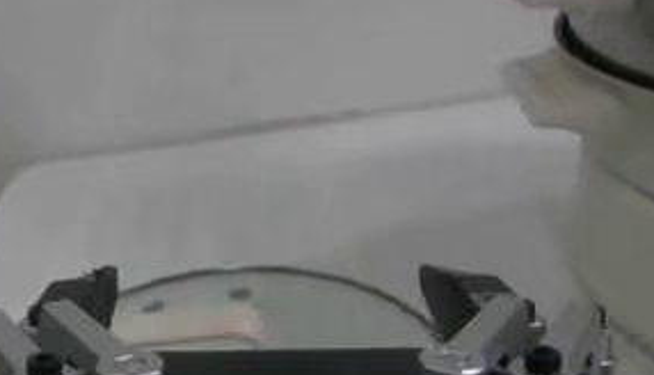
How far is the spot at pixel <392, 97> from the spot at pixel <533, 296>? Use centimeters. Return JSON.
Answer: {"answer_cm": 31.6}
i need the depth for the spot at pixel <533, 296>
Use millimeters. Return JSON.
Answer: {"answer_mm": 462}
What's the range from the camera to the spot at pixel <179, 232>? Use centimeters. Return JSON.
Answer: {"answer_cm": 56.8}
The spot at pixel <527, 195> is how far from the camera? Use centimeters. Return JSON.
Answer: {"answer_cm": 56.7}
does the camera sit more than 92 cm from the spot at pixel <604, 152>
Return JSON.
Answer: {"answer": false}
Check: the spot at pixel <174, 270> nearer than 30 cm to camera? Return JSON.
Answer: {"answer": false}
